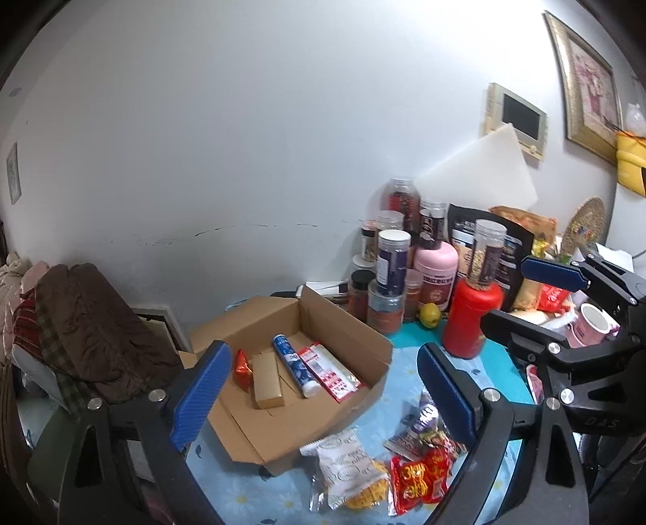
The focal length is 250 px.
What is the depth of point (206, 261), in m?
0.69
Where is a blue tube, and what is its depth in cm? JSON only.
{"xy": [293, 364], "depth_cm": 42.3}
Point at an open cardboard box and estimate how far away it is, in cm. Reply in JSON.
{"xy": [355, 408], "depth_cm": 29.7}
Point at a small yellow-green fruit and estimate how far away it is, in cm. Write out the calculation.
Position in the image: (429, 314)
Endpoints: (423, 327), (435, 303)
Span in the image = √((435 - 423)² + (327 - 303)²) = 27 px
True span ≈ 5.8 cm
Depth = focal length × true span / span in the image = 250 × 5.8 / 27 = 53.7 cm
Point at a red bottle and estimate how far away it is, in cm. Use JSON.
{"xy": [470, 319], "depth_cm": 39.0}
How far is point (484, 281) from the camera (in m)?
0.37
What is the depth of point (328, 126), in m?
0.50
